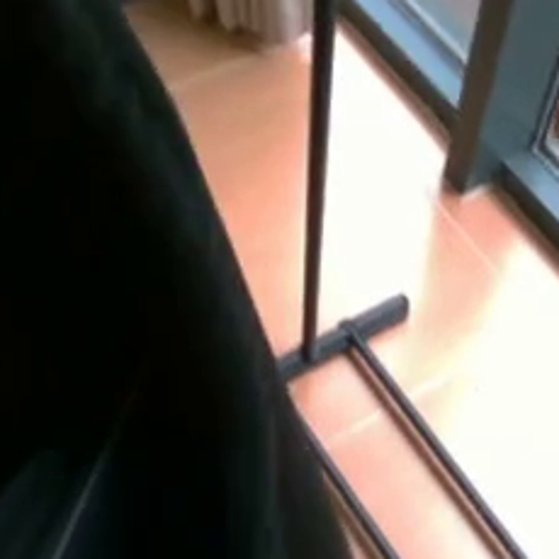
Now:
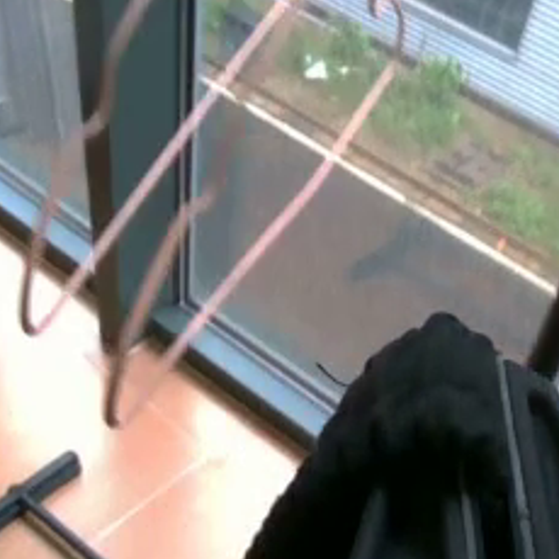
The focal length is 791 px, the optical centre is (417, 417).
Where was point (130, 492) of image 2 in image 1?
[450, 352]
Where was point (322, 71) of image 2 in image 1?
out of view
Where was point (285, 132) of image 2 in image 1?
out of view
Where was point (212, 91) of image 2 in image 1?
out of view
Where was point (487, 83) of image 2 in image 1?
out of view
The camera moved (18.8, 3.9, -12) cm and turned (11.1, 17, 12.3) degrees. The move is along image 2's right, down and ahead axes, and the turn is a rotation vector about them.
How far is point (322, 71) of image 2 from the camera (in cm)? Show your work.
Same point in image 1: out of view, so can't triangulate
Depth by eye ≈ 119.3 cm
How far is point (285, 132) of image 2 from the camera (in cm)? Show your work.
Same point in image 1: out of view, so can't triangulate
Depth by eye ≈ 130.3 cm
